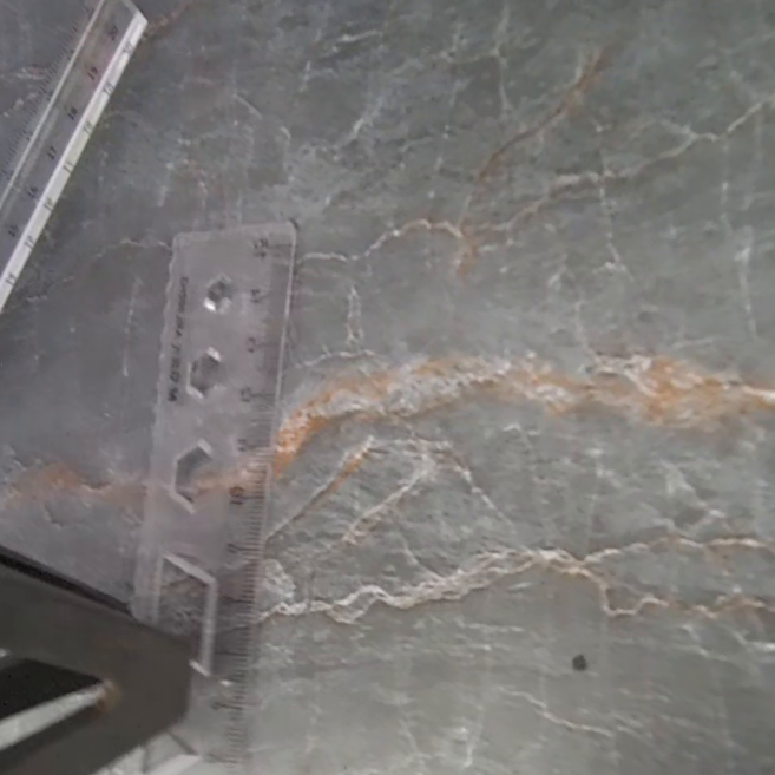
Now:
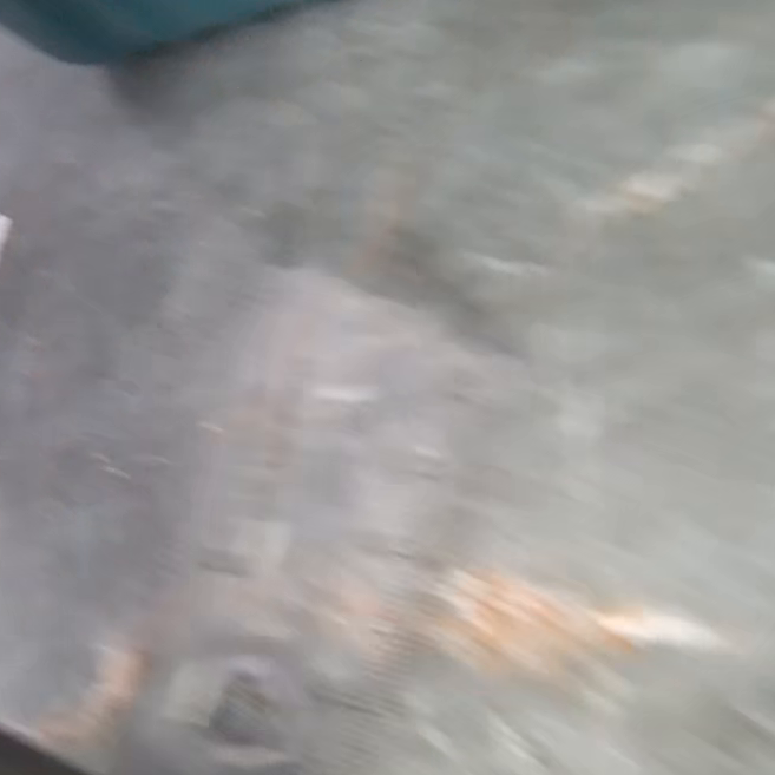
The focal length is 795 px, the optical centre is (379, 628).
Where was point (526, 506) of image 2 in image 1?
[696, 310]
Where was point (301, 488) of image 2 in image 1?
[491, 288]
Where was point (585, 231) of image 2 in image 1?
[755, 116]
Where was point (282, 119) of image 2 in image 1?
out of view
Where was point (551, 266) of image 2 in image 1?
[726, 137]
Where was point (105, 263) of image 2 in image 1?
[278, 81]
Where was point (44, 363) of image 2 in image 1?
[200, 163]
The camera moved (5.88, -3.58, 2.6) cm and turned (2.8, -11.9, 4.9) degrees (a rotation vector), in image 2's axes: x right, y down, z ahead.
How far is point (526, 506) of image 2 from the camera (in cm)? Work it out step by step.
In image 1: (696, 310)
Lens distortion: small, but non-square pixels can throw off triangulation
Estimated depth ~ 9.9 cm
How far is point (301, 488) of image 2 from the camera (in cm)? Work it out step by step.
In image 1: (491, 288)
Lens distortion: small, but non-square pixels can throw off triangulation
Estimated depth ~ 12.0 cm
